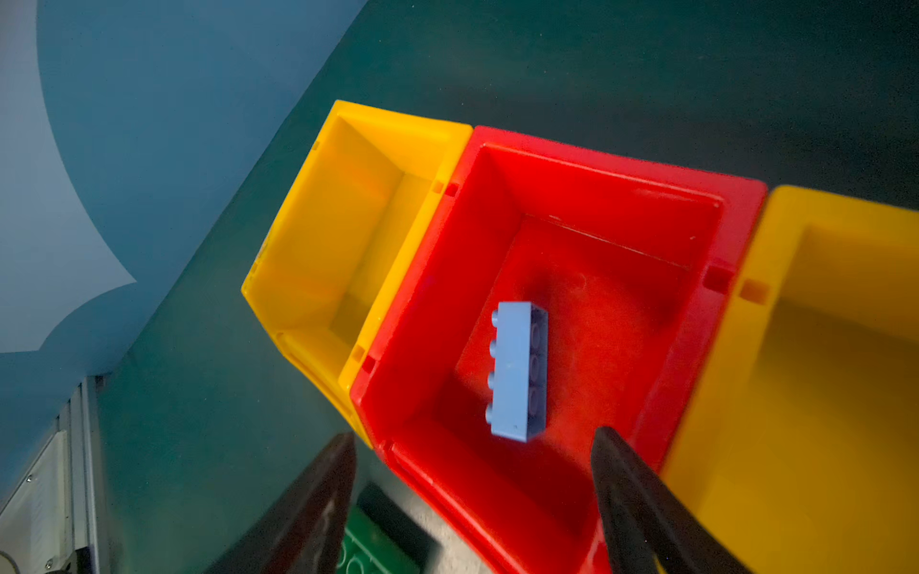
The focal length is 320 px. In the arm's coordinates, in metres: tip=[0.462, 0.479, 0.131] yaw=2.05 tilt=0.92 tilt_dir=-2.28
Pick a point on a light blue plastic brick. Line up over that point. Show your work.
Light blue plastic brick: at (515, 413)
Spot straight below the gripper: (520, 430)
Error right in the picture ≈ -0.002 m
Error up in the picture ≈ 0.007 m
Picture right, in the arm's axes = (cos(yaw), sin(yaw)) = (cos(2.05), sin(2.05)) = (-0.461, 0.887)
Picture up, in the arm's axes = (-sin(yaw), cos(yaw)) = (-0.887, -0.461)
Move = error right × picture right + error up × picture up = -0.002 × (-0.461, 0.887) + 0.007 × (-0.887, -0.461) = (-0.005, -0.005) m
Goal = tip + move = (0.462, 0.479) + (-0.005, -0.005) = (0.457, 0.474) m
Length of the move = √((-0.005)² + (-0.005)²) = 0.007 m
Lined up before moving (within 0.02 m)? 0.007 < 0.02, so yes
